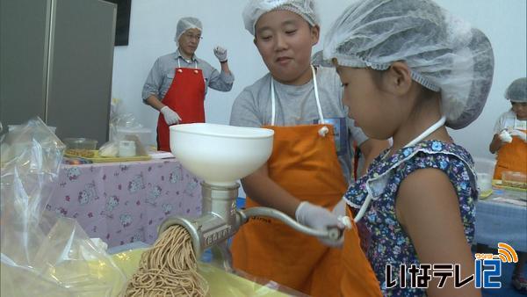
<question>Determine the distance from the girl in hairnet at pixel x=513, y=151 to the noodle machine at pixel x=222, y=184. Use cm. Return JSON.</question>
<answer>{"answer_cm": 308}</answer>
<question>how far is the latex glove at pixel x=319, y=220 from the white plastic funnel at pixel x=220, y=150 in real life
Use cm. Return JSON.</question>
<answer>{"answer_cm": 27}</answer>
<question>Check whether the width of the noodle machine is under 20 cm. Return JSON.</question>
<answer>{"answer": false}</answer>
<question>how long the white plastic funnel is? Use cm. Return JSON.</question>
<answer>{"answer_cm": 19}</answer>
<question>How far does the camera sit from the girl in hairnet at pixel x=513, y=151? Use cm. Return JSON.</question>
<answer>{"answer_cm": 384}</answer>
